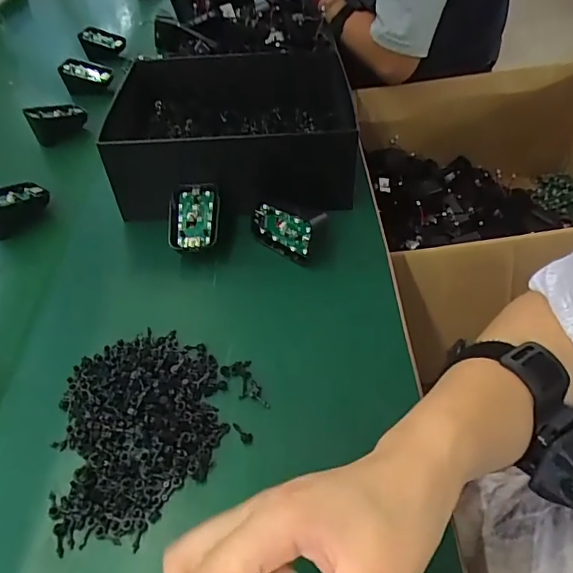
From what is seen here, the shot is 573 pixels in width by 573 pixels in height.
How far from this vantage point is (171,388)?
1.122 ft

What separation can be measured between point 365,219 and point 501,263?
0.19 metres

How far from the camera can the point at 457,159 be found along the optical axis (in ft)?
2.85

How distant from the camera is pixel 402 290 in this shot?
22.61 inches

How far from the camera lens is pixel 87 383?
1.137ft

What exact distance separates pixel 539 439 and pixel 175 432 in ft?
0.72

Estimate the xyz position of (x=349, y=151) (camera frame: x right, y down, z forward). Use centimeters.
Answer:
(5.5, -11.9, 43.4)

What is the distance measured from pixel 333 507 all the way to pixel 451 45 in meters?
0.79

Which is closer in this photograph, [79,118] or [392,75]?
[79,118]

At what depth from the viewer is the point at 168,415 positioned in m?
0.33

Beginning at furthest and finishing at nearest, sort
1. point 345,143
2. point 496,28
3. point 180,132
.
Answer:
point 496,28 → point 180,132 → point 345,143

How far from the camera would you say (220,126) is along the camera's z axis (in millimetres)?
547

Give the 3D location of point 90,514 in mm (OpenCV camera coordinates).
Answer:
(-116, 135, 289)

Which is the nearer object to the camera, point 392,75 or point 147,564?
point 147,564

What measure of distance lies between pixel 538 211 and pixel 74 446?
0.79 m

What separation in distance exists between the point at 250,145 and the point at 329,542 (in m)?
0.33

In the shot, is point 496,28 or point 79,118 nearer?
point 79,118

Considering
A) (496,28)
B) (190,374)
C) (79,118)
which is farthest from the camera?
(496,28)

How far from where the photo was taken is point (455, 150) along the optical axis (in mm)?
886

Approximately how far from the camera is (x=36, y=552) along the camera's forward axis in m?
0.28

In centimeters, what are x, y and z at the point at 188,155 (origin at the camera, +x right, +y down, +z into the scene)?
(-8.5, -11.4, 42.8)

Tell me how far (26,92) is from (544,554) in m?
1.20

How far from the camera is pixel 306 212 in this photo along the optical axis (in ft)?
1.58
